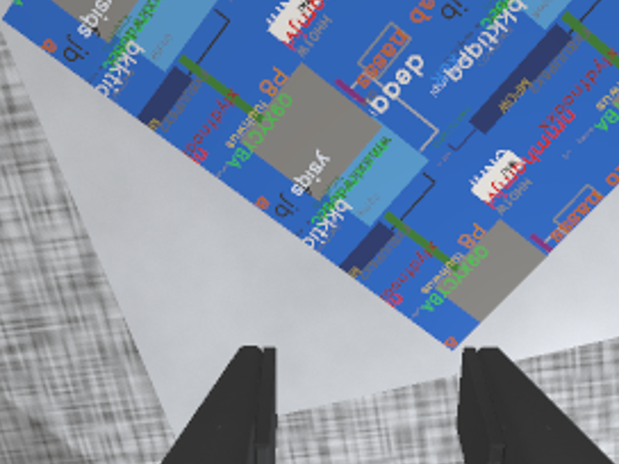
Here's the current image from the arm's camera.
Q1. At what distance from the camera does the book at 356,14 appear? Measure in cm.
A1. Approximately 33.5 centimetres.

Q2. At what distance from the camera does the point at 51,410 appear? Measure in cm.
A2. Approximately 43.2 centimetres.

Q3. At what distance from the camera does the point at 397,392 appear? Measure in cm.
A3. Approximately 41.9 centimetres.

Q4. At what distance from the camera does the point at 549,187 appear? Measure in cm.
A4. Approximately 35.8 centimetres.

